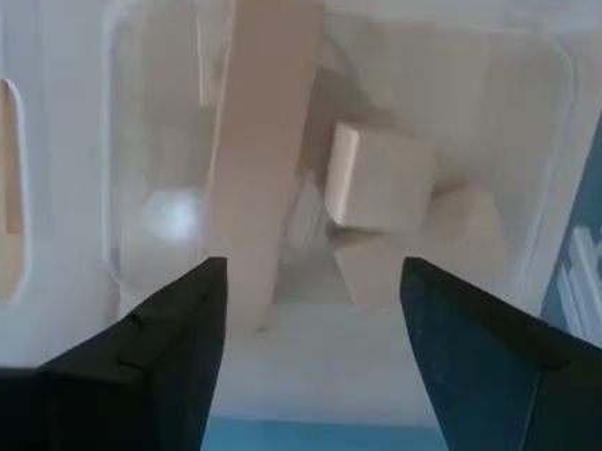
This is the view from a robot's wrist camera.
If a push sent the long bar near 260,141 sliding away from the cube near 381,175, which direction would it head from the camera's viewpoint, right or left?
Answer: Left
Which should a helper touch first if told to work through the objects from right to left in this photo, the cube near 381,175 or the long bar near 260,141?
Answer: The cube
